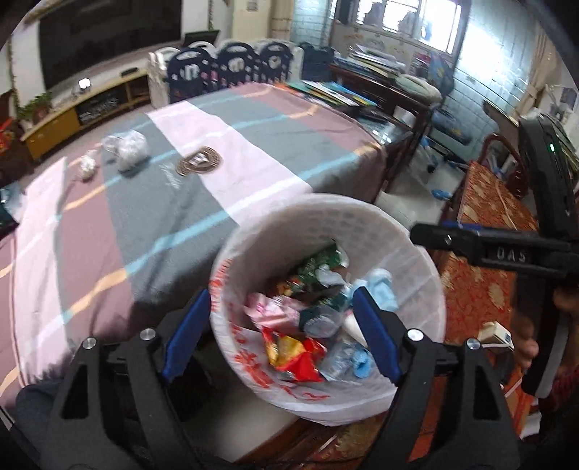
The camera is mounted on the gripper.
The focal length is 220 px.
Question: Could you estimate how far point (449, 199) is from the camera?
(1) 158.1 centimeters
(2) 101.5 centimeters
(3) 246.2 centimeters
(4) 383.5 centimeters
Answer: 2

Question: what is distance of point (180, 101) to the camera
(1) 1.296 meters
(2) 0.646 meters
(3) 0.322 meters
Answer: 1

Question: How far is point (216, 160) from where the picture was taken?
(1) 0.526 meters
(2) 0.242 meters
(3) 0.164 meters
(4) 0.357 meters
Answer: 4

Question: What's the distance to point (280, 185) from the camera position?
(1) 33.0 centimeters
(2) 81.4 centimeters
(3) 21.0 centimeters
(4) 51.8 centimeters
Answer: 1

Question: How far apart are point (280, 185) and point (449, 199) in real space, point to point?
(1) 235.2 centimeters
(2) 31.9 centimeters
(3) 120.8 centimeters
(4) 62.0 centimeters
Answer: 3

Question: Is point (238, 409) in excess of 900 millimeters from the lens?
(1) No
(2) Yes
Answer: 1

